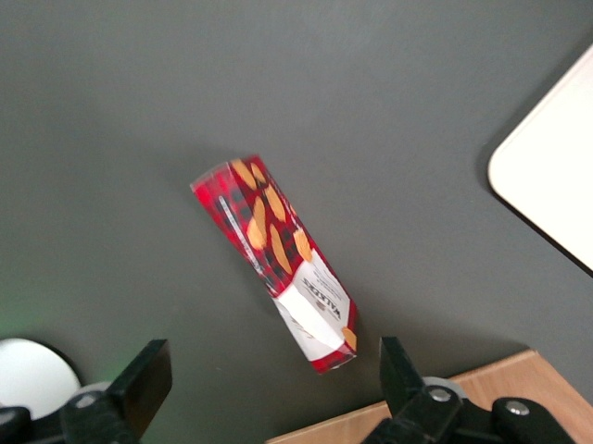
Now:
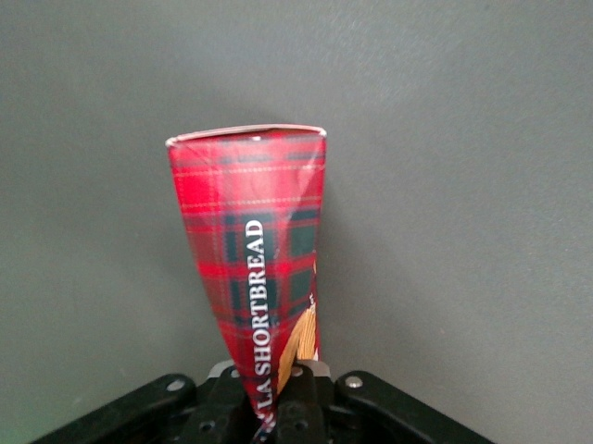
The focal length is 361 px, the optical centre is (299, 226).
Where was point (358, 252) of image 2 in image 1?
[306, 198]
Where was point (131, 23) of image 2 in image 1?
[174, 104]
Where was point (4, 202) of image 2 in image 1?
[121, 205]
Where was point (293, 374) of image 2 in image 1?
on the gripper
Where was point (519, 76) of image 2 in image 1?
[364, 98]
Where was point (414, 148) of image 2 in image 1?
[323, 140]
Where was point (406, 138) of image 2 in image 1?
[318, 136]
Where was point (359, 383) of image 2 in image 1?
on the gripper
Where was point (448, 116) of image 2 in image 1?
[336, 122]
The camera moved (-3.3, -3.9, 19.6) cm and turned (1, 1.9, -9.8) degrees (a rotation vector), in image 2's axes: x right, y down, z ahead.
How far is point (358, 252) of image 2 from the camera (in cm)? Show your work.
In image 1: (306, 198)
Lens distortion: small
Corrected for the turn = (306, 198) rotated by (-1, -1.9, 9.8) degrees = (298, 205)
Disparity in x = 298 - 358 = -60 px
Pixels from centre = 298 - 299 = -1 px
Depth = (focal length * move right - pixels from centre * move ahead) / disparity = (361 * (-3.3) - (-1) * 19.6) / (-60) = (-1191.3 - (-19.6)) / (-60) = -1171.7 / (-60) = 19.5 cm
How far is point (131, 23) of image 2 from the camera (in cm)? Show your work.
In image 1: (174, 104)
Lens distortion: small
Corrected for the turn = (174, 104) rotated by (-1, -1.9, 9.8) degrees = (184, 89)
Disparity in y = 89 - 23 = 66 px
Pixels from centre = 89 - 226 = -137 px
Depth = (focal length * move down - pixels from centre * move ahead) / disparity = (361 * (-3.9) - (-137) * 19.6) / 66 = (-1407.9 - (-2685.2)) / 66 = 1277.3 / 66 = 19.4 cm
